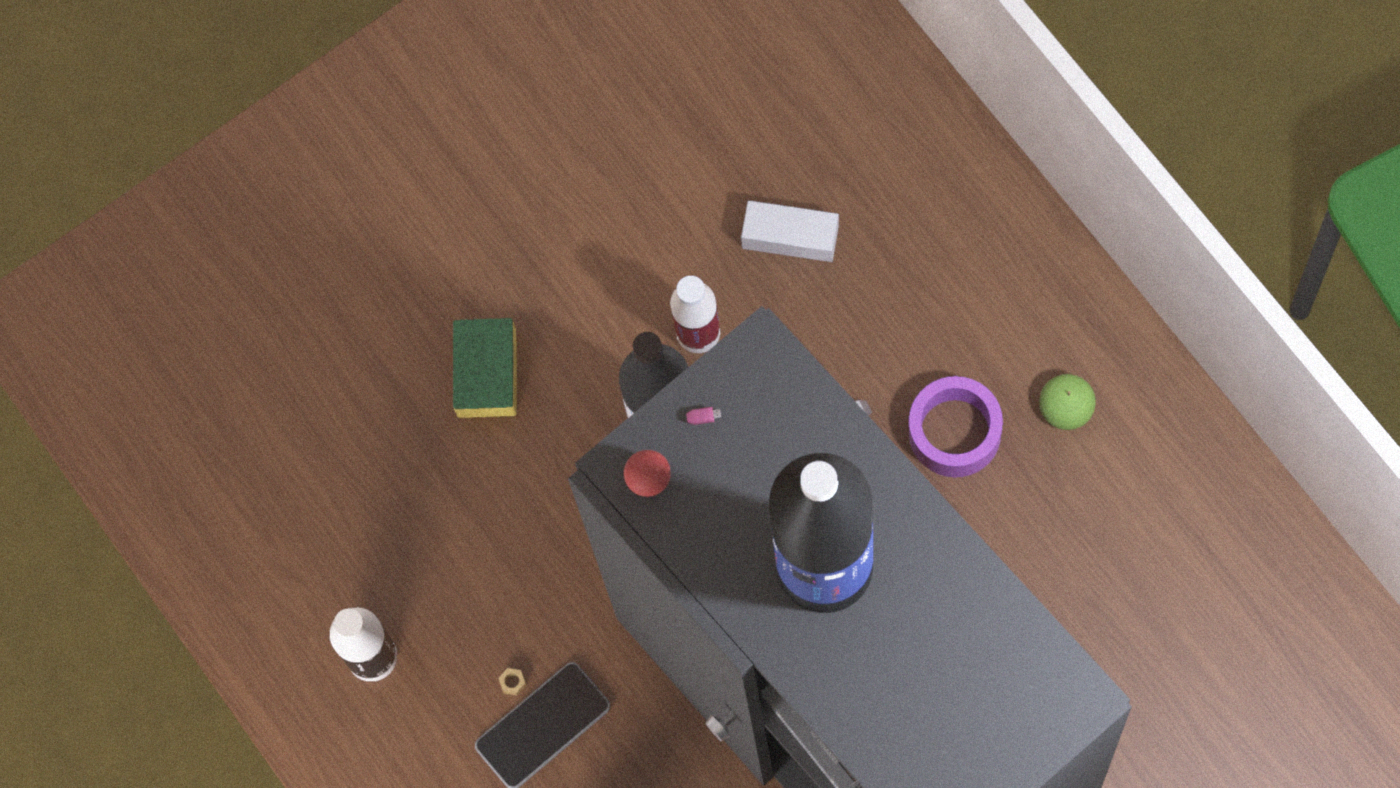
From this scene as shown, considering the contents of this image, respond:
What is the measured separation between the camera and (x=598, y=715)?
3644 mm

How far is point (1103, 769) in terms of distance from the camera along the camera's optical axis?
329.1 centimetres

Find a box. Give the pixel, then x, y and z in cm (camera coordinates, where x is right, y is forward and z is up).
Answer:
(790, 231), at (10.1, 375.6, 18.2)

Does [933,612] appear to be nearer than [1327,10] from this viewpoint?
Yes

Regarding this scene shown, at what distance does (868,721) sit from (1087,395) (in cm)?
76.1

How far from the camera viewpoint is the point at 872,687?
119.45 inches

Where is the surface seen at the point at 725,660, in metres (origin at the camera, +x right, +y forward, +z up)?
(0.023, 3.074, -0.244)

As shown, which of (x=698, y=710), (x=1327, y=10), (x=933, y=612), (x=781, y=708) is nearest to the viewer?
(x=933, y=612)

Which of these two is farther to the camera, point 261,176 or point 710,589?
point 261,176

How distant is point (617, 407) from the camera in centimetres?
375.0

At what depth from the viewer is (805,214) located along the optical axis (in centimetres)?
376.0

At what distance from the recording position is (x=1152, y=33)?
4755 mm

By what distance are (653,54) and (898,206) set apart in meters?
0.338

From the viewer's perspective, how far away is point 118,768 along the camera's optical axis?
4534 millimetres

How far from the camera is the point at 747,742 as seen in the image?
343.5 centimetres

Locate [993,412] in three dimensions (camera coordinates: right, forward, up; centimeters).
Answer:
(32.2, 367.6, -2.0)

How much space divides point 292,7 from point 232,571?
134.8 cm

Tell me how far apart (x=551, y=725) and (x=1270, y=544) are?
810 mm
